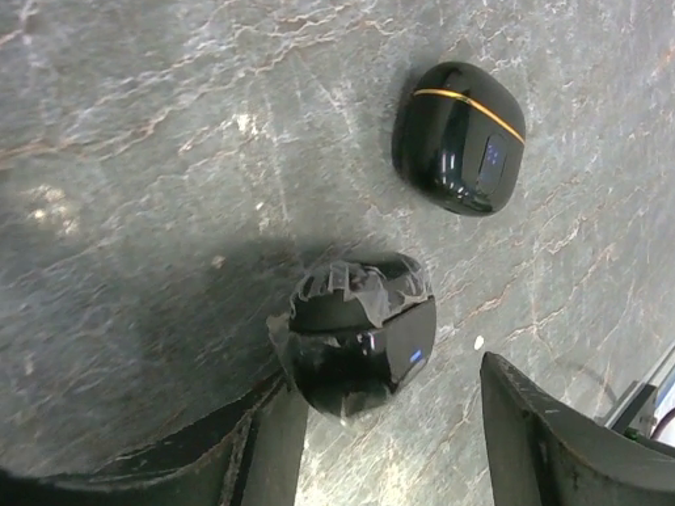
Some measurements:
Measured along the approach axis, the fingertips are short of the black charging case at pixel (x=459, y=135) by 5.7 centimeters.
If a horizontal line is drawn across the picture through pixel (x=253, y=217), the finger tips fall below it.
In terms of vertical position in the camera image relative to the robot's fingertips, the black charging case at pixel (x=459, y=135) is further up.
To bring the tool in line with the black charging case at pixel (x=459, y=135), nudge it right.
